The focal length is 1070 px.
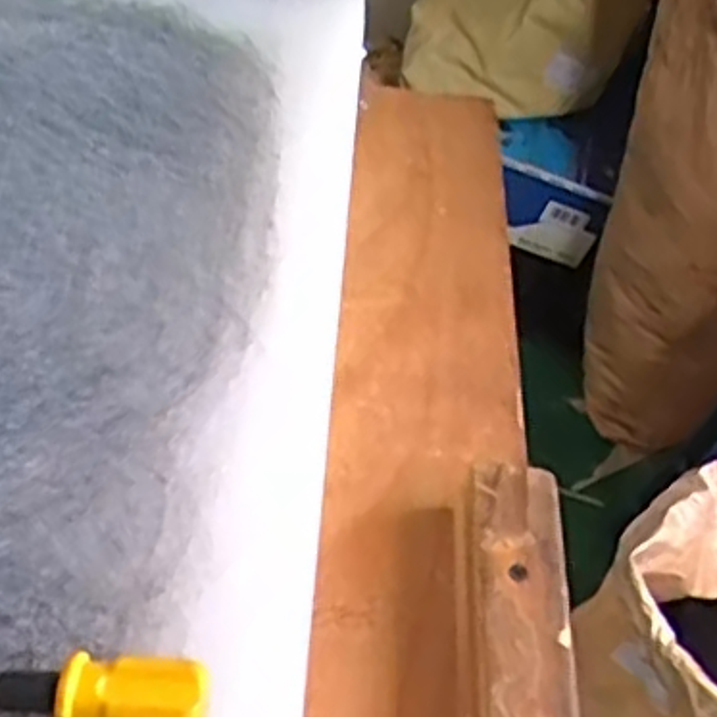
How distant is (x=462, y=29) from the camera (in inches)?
65.32

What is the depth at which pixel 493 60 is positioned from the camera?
165.4 centimetres

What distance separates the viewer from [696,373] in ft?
5.422

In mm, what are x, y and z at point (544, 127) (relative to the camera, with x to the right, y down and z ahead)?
(306, -378, 1719)

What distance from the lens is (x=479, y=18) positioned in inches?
64.49

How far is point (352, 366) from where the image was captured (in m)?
0.557

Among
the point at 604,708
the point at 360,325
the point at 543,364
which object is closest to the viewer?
the point at 360,325

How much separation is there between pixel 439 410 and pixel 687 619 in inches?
28.67

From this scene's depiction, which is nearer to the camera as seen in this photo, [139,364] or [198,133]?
[139,364]

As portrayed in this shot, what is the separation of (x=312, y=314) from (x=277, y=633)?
0.159 m

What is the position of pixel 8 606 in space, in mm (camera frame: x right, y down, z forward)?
(-129, 91, 407)

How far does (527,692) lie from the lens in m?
0.406

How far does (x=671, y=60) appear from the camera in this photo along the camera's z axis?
1.396 meters

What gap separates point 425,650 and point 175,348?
0.565 feet

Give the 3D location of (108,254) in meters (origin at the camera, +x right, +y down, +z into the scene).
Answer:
(-0.121, -0.051, 0.524)

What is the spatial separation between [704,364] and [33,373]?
134.2 cm

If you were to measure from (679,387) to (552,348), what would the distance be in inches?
9.37

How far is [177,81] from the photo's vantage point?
1.991ft

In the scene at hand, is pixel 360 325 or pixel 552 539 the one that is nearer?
pixel 552 539

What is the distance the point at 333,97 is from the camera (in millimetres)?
618

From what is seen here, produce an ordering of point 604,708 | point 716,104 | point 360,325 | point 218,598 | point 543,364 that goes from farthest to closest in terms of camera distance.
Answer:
point 543,364 → point 716,104 → point 604,708 → point 360,325 → point 218,598

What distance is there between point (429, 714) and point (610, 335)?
135.6cm

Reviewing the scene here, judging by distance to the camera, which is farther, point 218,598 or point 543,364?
point 543,364
